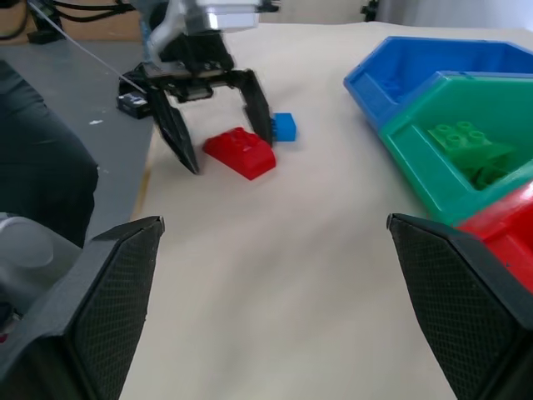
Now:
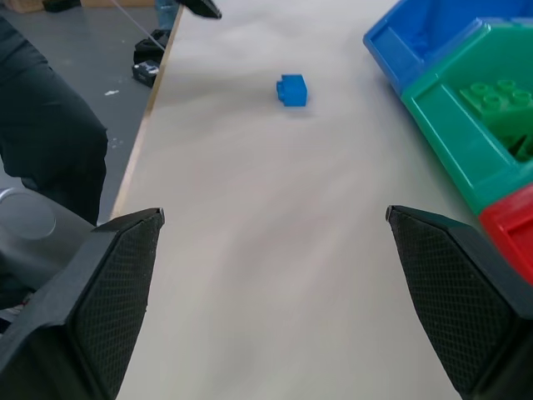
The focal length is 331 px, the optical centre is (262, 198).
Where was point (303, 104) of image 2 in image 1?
[293, 139]
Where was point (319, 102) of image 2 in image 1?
[307, 137]
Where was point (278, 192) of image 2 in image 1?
[276, 218]
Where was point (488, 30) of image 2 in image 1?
[447, 81]
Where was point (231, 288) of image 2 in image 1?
[241, 302]
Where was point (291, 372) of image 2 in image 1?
[299, 371]
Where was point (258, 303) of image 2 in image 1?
[266, 314]
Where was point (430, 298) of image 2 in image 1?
on the gripper
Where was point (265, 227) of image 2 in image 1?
[267, 249]
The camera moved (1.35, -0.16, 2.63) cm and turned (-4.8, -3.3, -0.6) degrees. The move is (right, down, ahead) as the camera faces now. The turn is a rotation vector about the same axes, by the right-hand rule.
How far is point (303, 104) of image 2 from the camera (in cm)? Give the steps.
Match in image 1: (293, 139)
Lens distortion: small
With the camera's turn undone = (293, 139) rotated by (4.8, 3.3, 0.6) degrees = (314, 110)
Shift in x = 314 - 303 = 11 px
Pixels from centre = 314 - 262 = 52 px
Depth = (focal length · move right - pixels from centre · move ahead) / shift = (331 · 1.35 - 52 · 2.63) / 11 = (446.85 - 136.76) / 11 = 310.09 / 11 = 28.2 cm
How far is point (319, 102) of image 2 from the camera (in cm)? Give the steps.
Match in image 1: (307, 137)
Lens distortion: small
With the camera's turn undone = (307, 137) rotated by (4.8, 3.3, 0.6) degrees = (328, 108)
Shift in x = 328 - 319 = 9 px, too small to triangulate
Depth ≈ 28.7 cm
